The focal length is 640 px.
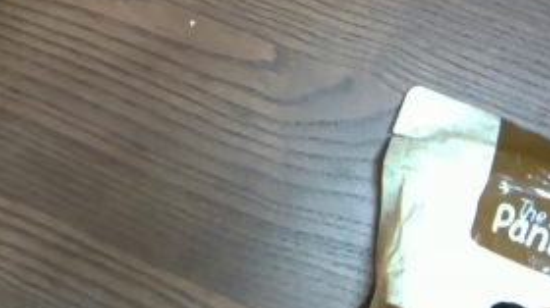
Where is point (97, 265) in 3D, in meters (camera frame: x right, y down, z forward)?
(-0.087, 0.055, 0.308)

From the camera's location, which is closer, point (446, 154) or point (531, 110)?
point (446, 154)

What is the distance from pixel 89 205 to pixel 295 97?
0.115m

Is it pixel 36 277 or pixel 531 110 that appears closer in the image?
pixel 36 277

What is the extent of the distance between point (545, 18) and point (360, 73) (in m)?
0.092

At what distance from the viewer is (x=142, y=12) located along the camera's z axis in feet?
1.041

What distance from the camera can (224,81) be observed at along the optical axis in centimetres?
31.8

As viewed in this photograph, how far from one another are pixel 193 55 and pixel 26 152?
0.321 feet

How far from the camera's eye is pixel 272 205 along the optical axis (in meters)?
0.317

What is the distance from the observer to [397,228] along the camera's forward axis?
0.300 meters

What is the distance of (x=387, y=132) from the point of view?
0.322 metres

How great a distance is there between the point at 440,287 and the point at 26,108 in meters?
0.211

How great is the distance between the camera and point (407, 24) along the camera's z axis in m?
0.327

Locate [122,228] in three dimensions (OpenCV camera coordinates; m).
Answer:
(-0.075, 0.037, 0.310)

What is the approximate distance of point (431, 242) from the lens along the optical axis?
297 millimetres

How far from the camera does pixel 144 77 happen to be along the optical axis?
31.5cm

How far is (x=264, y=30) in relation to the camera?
321 millimetres

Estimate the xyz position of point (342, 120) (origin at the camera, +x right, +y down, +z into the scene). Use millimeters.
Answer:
(31, -17, 321)

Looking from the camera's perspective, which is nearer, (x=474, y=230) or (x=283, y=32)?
(x=474, y=230)

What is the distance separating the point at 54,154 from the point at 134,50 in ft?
0.219

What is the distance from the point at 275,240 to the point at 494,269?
9.4 cm
